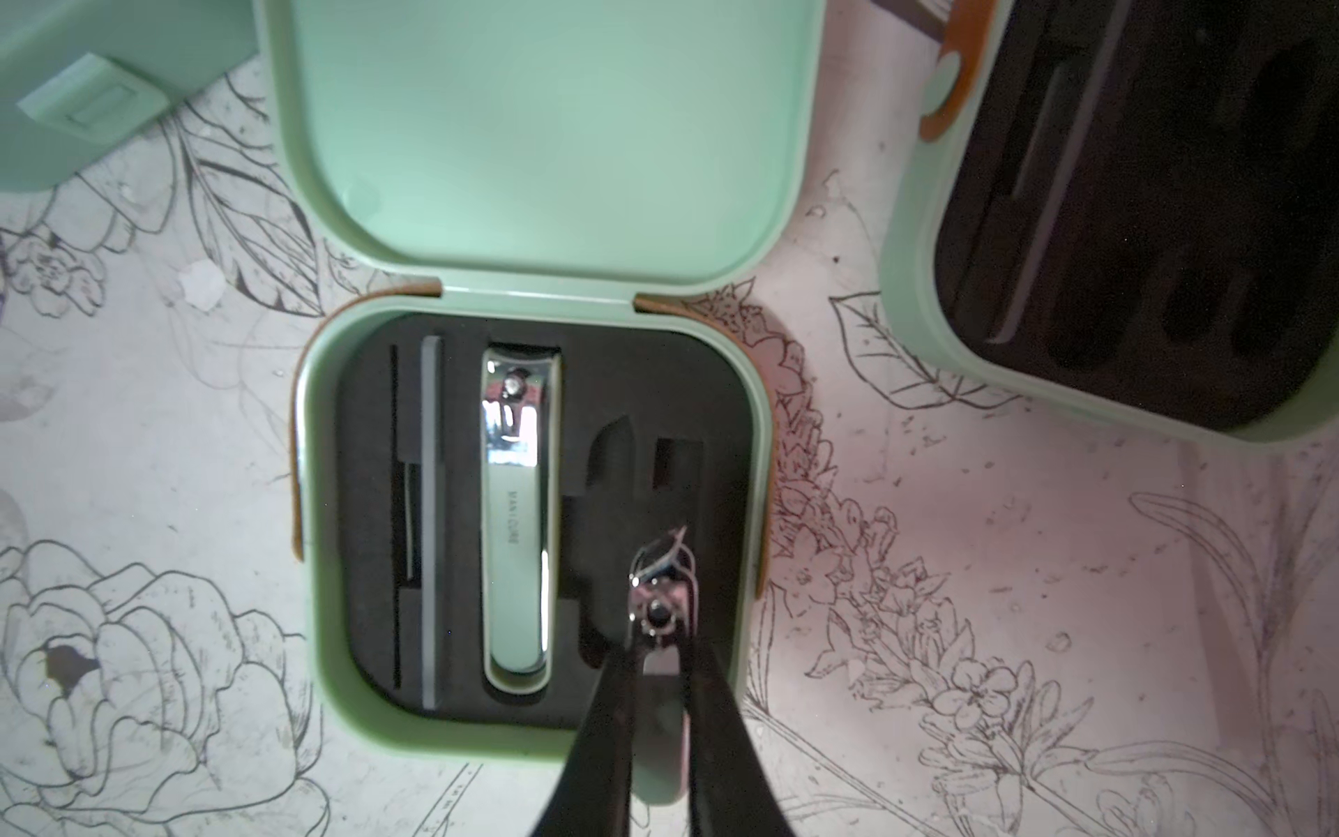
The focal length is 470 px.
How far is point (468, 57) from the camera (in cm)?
9.3
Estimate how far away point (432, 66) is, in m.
0.093
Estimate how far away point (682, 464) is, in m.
0.116
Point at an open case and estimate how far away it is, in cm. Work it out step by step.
Location: (542, 144)
Endpoints: (296, 379), (760, 379)
Apparent span = 760 - 296 = 464 px
Physical span ≈ 10.5 cm
Depth = focal length × physical span / apparent span = 470 × 10.5 / 464 = 10.6 cm
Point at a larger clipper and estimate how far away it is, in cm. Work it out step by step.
Location: (517, 507)
Endpoints: (515, 694), (521, 351)
Apparent span = √((521 - 515)² + (694 - 351)²) = 343 px
Physical span ≈ 8.4 cm
Depth = focal length × physical span / apparent span = 470 × 8.4 / 343 = 11.5 cm
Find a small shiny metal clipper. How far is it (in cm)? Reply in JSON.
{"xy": [657, 580], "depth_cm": 9.0}
